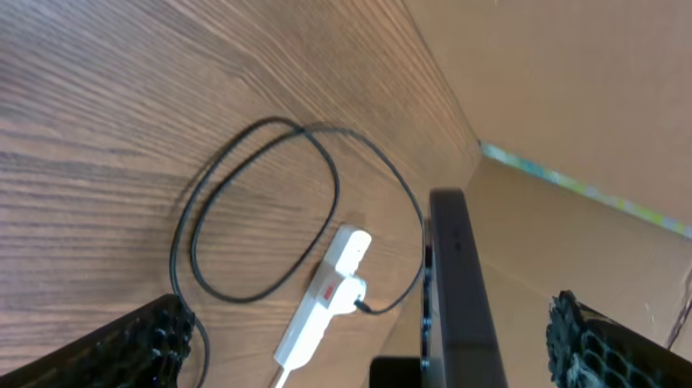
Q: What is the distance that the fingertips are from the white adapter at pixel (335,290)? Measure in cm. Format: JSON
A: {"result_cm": 38.6}
